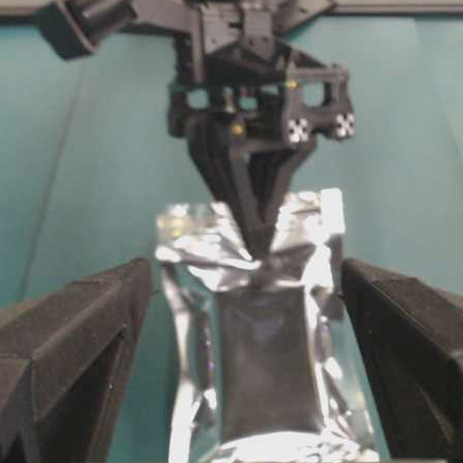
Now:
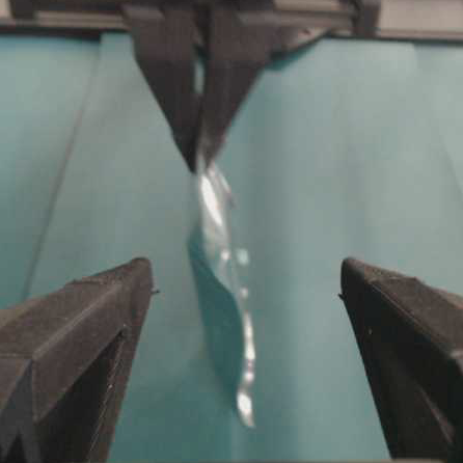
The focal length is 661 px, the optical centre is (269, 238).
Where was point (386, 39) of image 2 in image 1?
[386, 15]
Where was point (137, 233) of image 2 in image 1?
[135, 224]
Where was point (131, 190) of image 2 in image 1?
[128, 180]
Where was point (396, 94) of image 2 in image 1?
[398, 71]
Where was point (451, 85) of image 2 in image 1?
[454, 60]
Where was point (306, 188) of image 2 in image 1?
[308, 172]
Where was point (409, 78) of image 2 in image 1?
[411, 53]
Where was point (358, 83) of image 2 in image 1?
[359, 61]
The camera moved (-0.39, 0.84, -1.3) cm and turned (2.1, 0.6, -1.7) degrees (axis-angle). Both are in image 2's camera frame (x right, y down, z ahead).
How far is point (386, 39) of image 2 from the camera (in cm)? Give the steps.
Match in image 1: (386, 15)
Lens distortion: small
Without the rotation = (386, 15) rotated by (-2.1, -0.6, 1.7) degrees = (384, 45)
Disparity in y = 45 − 39 = 6 px, too small to triangulate
Estimated depth ≈ 73.6 cm
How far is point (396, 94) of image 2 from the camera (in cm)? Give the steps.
Match in image 1: (398, 71)
Lens distortion: small
Without the rotation = (398, 71) rotated by (-2.1, -0.6, 1.7) degrees = (394, 101)
Disparity in y = 101 − 94 = 7 px, too small to triangulate
Estimated depth ≈ 65.5 cm
